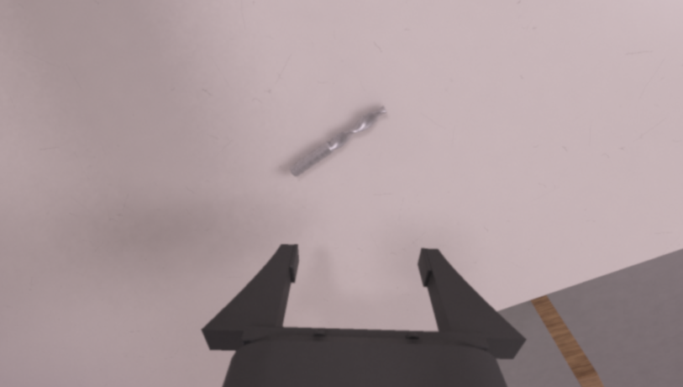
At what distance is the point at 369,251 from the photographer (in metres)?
0.247

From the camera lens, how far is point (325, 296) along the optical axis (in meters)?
0.283

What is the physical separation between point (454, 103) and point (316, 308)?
9.02 inches

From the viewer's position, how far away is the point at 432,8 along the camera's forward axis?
145mm

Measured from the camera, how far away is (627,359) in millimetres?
1804

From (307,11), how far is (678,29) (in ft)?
0.629

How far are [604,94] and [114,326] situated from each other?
18.76 inches

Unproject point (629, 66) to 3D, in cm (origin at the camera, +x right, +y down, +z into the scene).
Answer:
(16.0, -7.0, 15.9)

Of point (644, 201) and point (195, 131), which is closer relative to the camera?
point (195, 131)

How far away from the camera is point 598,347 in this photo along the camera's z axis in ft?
5.650

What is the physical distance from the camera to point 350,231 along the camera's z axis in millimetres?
233

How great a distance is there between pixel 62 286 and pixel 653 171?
50.0 centimetres

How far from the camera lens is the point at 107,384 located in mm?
407

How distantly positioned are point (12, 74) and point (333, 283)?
0.851 feet

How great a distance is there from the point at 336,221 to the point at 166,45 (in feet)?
0.506

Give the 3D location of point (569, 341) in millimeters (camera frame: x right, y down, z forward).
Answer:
(829, 537, 1053)

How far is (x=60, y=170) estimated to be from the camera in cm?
20.4

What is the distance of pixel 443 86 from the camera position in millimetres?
167

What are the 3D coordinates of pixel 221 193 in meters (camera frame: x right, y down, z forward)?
(-0.088, 0.000, 0.214)
